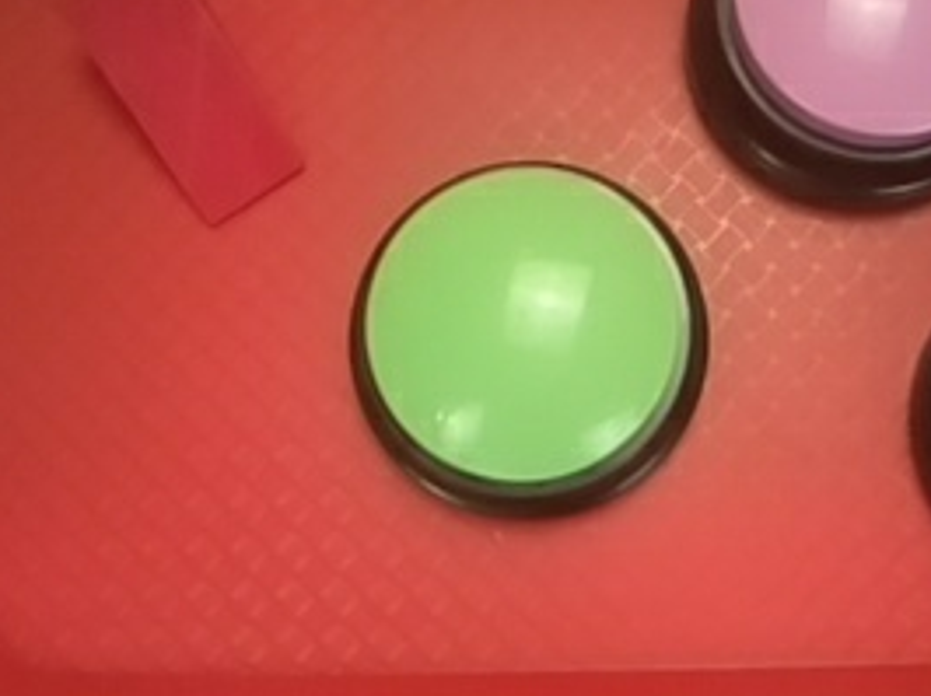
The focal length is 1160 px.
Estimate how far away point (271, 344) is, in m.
0.285
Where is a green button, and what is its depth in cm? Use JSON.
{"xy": [526, 330], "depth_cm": 25.1}
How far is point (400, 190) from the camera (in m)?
0.285
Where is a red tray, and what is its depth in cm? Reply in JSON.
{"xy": [267, 620], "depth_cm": 28.4}
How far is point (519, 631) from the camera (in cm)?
28.4
